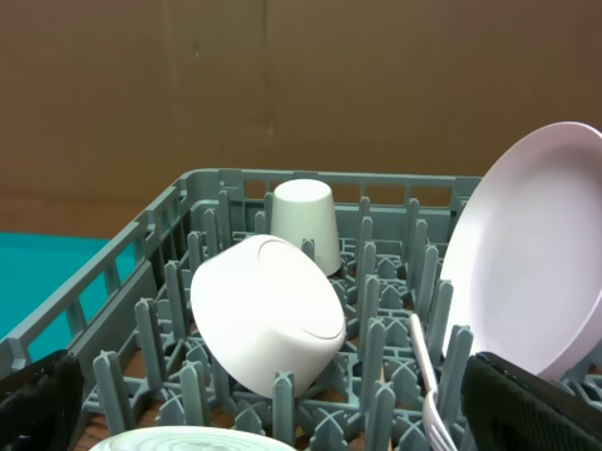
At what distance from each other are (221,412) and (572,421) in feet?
0.893

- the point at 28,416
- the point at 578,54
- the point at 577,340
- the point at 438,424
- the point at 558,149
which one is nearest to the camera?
the point at 28,416

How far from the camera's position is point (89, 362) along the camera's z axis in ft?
0.950

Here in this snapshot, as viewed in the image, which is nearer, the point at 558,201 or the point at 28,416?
the point at 28,416

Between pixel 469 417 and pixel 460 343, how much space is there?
17.6 centimetres

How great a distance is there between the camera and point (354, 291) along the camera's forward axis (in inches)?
16.33

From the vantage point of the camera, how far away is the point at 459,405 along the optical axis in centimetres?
27.1

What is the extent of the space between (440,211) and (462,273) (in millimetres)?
153

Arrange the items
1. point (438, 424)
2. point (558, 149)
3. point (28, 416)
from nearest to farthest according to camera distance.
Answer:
point (28, 416)
point (438, 424)
point (558, 149)

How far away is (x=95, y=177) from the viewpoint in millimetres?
668

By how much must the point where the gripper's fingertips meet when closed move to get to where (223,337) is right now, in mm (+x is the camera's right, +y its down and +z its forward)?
(-41, 35, 155)

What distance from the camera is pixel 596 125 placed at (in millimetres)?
536

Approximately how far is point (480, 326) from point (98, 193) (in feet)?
2.043

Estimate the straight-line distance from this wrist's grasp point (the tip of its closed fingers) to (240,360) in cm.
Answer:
16.4

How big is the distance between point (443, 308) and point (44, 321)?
0.911 feet

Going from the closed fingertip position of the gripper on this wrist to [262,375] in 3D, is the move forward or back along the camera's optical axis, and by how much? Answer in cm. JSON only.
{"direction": "forward", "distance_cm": 15.5}

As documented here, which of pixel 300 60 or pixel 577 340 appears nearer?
pixel 577 340

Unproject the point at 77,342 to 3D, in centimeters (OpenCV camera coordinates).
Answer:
(-16.0, 8.4, 27.9)

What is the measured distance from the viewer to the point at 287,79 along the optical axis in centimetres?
56.0

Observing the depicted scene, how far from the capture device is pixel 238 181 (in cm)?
51.2

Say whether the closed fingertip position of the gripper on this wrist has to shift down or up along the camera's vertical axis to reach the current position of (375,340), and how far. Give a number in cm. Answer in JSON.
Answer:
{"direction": "down", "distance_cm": 3.9}

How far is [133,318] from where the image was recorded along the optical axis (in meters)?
0.356

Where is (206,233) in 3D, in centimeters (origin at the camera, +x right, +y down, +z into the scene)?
(-12.2, 1.0, 51.6)

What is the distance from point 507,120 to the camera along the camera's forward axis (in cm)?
54.6

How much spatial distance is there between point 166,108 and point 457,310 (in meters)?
0.486

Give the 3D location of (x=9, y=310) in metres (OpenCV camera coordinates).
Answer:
(-0.309, 0.090, 0.408)

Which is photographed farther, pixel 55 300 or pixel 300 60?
pixel 300 60
